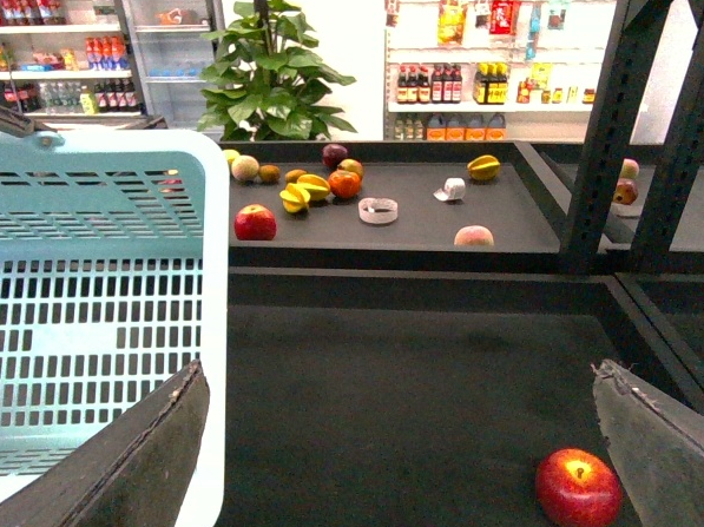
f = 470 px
What depth would a depth sensor at the camera report for point (647, 13)? ~60.7cm.
How far from the camera would you say the red apple seen at (577, 491) is? ~48.5cm.
Find the depth of point (663, 397). ~8.4cm.
